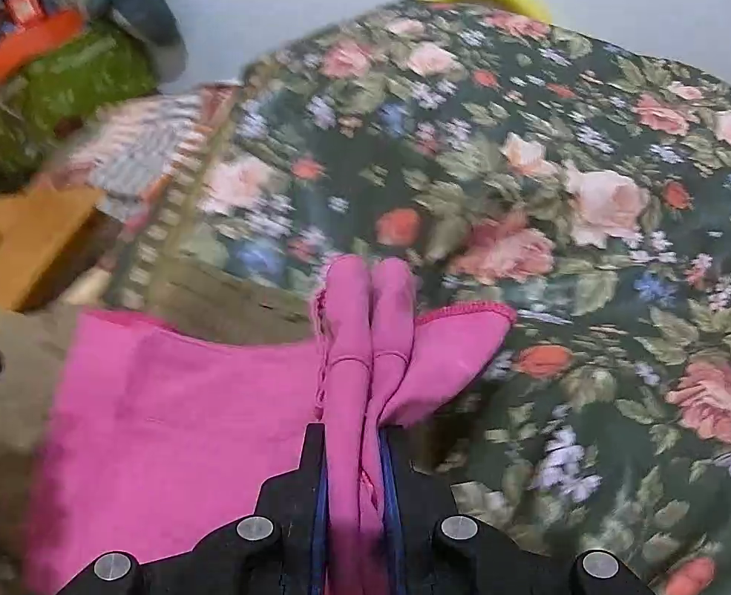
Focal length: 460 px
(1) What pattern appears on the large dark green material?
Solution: Flowers and leaves
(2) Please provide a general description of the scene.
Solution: A black gripper holds a piece of pink fabric in front of a large dark green covering decorated with flowers. Various other items, including something green and something orange, are visible toward the upper left, and a pale surface appears behind them.
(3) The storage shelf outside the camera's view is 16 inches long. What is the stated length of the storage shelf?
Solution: 16 inches
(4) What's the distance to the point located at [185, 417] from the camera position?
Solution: 7.7 inches
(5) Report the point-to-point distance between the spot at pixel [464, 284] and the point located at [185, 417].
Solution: 6.5 inches
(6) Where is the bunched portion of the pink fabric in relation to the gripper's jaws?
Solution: The bunched portion of the pink fabric is held between the two jaws of the gripper.
